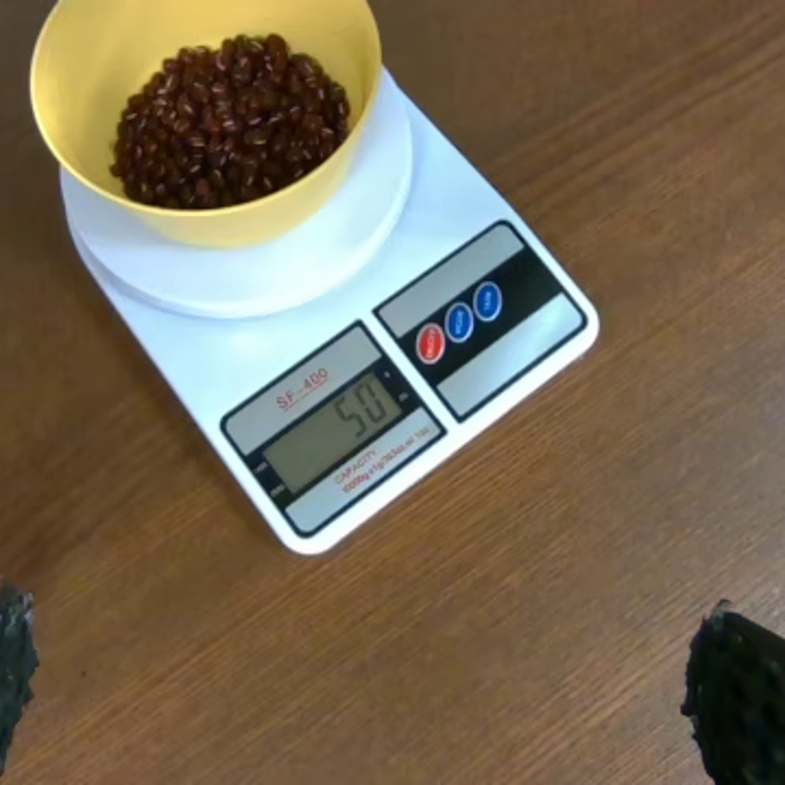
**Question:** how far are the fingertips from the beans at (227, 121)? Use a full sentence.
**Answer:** The beans at (227, 121) sits 22.9 cm from the gripper's fingertips.

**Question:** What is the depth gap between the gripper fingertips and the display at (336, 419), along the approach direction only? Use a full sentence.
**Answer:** Projected onto the approach axis, the distance from the fingertips to the display at (336, 419) comes to 16.8 cm.

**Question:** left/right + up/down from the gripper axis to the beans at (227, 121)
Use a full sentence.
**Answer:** In the gripper's frame, pointing the fingers straight at the beans at (227, 121) calls for a shift of 5.5 cm to the left and 4.7 cm up.

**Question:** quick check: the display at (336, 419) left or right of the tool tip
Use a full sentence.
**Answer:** The lateral correction needed for the display at (336, 419) is to the left.

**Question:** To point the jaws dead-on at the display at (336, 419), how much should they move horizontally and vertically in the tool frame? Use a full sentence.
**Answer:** Aligning the claw with the display at (336, 419) in the gripper's frame takes 1.3 cm to the left and 5.6 cm down.

